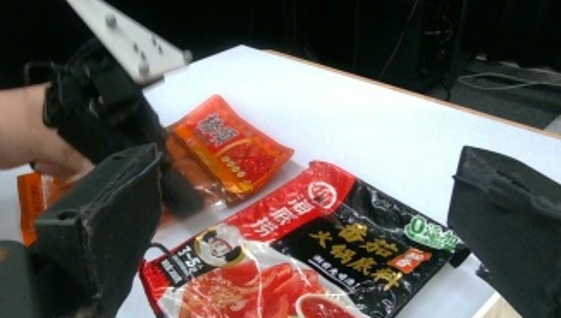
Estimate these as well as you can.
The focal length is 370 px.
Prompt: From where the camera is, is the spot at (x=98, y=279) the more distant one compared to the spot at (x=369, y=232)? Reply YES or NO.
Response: NO

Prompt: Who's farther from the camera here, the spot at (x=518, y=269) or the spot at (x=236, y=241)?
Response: I think the spot at (x=236, y=241).

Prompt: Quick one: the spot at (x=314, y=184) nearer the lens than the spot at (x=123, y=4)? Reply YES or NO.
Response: YES

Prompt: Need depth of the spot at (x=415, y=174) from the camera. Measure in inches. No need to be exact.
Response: 15 in from the camera.

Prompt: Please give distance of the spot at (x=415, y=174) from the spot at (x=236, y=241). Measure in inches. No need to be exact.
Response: Looks like 8 in.

